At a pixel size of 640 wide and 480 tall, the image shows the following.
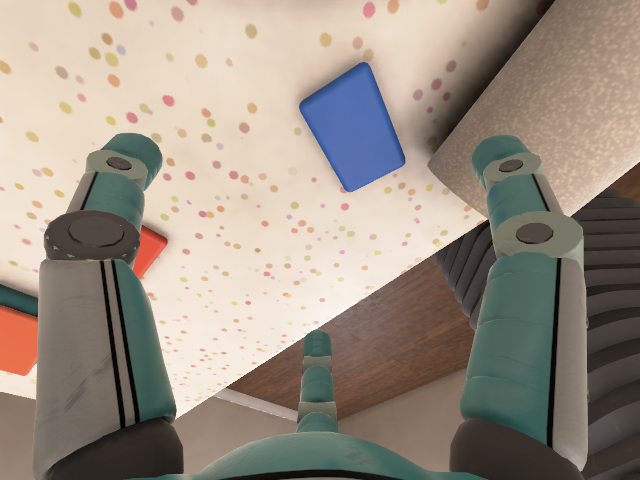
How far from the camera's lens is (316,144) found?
236mm

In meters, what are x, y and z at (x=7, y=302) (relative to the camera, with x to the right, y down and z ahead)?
(-0.365, 0.073, 0.317)

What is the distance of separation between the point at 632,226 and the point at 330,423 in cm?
74.1

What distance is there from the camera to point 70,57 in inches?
7.55

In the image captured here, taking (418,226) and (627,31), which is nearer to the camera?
(627,31)

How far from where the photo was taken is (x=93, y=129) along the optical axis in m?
0.22

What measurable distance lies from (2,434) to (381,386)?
2.56m

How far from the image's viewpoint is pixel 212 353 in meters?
0.44

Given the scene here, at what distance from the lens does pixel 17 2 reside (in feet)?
0.57

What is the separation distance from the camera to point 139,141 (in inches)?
3.98

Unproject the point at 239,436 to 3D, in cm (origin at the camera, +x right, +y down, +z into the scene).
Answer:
(-68.5, 167.2, 231.1)

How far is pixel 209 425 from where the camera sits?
7.216ft

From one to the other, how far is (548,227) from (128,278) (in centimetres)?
9.9

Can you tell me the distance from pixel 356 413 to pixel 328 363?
3322mm

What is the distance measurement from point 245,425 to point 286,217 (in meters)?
2.76

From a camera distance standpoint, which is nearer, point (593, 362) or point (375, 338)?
point (593, 362)

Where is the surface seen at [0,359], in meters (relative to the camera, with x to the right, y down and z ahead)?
(-0.433, 0.162, 0.368)

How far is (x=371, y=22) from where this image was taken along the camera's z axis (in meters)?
0.19

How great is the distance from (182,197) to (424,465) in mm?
2887

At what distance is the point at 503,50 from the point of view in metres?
0.20

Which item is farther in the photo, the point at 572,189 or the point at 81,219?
the point at 572,189

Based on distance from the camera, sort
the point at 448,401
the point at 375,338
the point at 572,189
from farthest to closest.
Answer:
the point at 448,401
the point at 375,338
the point at 572,189

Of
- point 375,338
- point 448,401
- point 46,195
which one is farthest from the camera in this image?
point 448,401
